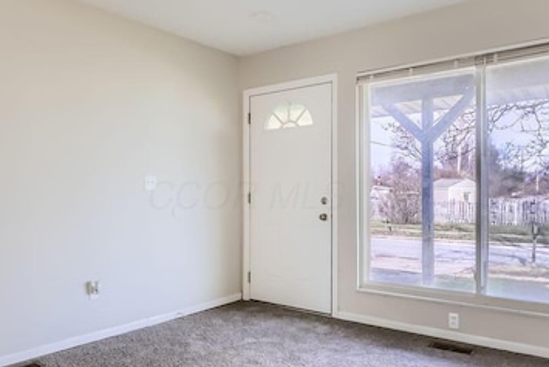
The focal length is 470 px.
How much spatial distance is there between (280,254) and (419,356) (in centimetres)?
168

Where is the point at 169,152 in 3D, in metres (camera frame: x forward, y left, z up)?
(3.99, 0.91, 0.26)

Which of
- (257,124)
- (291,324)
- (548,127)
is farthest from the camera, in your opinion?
(257,124)

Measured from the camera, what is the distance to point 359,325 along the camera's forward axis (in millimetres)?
3862

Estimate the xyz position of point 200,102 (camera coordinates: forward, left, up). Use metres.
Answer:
(4.33, 0.69, 0.74)

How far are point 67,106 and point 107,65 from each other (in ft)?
1.58

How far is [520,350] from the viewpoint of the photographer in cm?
324

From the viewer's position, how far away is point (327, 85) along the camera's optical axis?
4203 millimetres

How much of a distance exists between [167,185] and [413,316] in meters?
2.25

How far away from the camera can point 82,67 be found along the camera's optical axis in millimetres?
3341

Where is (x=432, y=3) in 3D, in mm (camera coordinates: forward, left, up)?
(3506, -1126, 1288)

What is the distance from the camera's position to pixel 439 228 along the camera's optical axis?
12.0 feet

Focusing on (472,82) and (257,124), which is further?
(257,124)

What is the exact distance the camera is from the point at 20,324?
295 centimetres

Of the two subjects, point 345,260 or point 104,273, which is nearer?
point 104,273

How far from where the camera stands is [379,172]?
13.1 ft

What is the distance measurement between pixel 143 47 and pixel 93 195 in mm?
1290

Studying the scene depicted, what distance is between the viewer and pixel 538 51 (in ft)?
10.6

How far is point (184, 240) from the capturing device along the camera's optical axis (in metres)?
4.12

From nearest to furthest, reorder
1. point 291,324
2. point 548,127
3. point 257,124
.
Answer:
point 548,127, point 291,324, point 257,124

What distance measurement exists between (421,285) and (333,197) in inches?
39.9

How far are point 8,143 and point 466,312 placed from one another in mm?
3338

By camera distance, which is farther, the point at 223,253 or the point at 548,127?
the point at 223,253
